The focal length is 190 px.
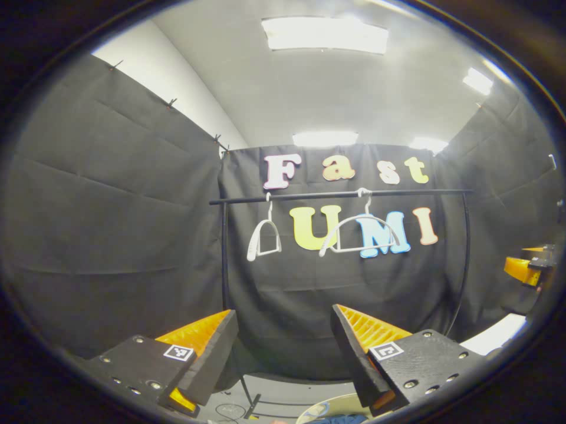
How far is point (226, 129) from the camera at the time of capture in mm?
2380

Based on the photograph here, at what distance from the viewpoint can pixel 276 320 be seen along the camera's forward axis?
97.7 centimetres

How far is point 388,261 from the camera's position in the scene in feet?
3.359

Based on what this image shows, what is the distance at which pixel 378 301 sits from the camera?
0.934 metres

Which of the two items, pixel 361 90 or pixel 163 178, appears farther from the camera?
pixel 361 90

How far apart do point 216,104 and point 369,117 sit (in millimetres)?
2363

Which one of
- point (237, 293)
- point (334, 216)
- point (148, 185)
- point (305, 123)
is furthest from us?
point (305, 123)

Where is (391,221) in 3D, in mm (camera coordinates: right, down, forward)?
(737, 69, 1131)

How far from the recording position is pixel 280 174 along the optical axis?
1.412 meters

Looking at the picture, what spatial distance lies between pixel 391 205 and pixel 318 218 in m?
0.550

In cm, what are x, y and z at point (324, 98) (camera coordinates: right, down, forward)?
(59.4, -182.6, 215.1)

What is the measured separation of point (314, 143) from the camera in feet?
5.007

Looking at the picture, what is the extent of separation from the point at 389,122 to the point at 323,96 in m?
1.314

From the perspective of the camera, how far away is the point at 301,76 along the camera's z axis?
1.724 metres

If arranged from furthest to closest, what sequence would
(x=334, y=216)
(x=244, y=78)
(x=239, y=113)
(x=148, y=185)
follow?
1. (x=239, y=113)
2. (x=244, y=78)
3. (x=334, y=216)
4. (x=148, y=185)

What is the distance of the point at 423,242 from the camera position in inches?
40.55

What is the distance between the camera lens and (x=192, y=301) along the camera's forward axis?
0.891 meters

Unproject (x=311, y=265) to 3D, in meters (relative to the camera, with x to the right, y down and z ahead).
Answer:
(0.176, 0.374, 1.099)

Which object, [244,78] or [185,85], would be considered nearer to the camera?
[185,85]

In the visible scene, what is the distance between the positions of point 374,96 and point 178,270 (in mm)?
3108

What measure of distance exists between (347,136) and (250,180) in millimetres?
2530

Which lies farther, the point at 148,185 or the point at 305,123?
the point at 305,123

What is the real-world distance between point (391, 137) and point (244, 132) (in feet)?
9.156
